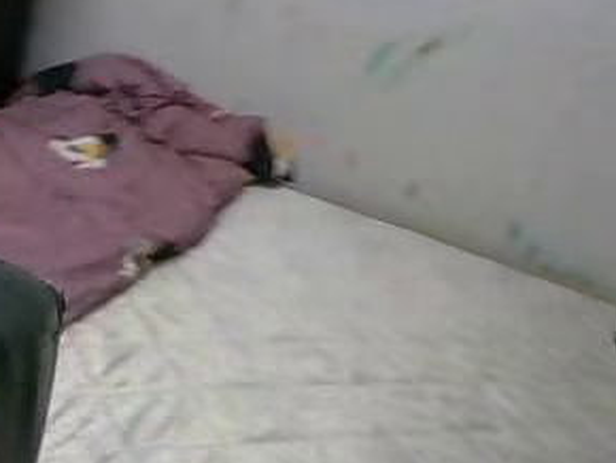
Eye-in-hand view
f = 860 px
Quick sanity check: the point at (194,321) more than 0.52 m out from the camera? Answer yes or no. Yes.
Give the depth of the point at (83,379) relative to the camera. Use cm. 82.1 cm.
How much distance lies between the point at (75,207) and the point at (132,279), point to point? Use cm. 15.9 cm.
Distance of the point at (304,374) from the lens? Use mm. 940 mm.
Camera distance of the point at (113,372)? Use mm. 843 mm.
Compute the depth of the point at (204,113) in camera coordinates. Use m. 1.497 m.
